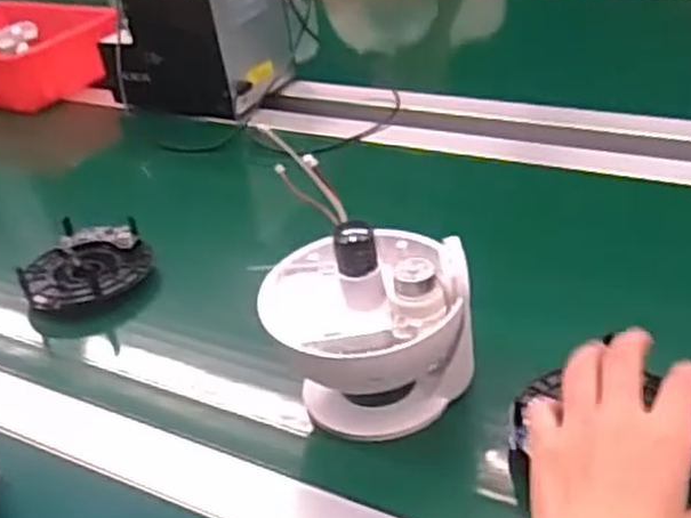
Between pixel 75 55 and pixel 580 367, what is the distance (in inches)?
34.49

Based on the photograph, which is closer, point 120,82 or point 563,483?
point 563,483

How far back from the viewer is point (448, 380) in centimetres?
51.2

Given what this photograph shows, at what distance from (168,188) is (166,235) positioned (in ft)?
0.191

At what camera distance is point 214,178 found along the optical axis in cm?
102.8

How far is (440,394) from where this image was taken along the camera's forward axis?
1.687 ft

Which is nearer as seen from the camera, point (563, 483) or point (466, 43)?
point (563, 483)

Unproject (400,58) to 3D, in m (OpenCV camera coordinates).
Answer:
(0.110, -0.400, 1.739)

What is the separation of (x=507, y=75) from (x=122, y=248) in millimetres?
1169

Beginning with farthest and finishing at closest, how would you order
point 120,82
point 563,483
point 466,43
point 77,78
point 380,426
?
1. point 466,43
2. point 77,78
3. point 120,82
4. point 380,426
5. point 563,483

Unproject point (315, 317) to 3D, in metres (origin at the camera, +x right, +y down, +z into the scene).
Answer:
(-0.017, 0.034, 0.497)

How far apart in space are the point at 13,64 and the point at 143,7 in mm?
237

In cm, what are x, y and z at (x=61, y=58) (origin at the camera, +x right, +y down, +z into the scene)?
(-35.1, -24.8, 109.2)

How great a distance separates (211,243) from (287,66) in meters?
0.228

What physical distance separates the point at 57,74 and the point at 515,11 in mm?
990

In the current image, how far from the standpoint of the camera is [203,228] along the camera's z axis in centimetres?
105.2

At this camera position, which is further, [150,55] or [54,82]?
[54,82]

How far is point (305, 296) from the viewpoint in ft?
1.679

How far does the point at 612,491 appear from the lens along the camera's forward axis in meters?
0.355

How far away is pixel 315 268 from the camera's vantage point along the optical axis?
0.542 meters

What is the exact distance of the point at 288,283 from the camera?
0.524 meters

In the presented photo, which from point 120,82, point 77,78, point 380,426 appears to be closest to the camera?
point 380,426

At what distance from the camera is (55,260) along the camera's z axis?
2.319 ft
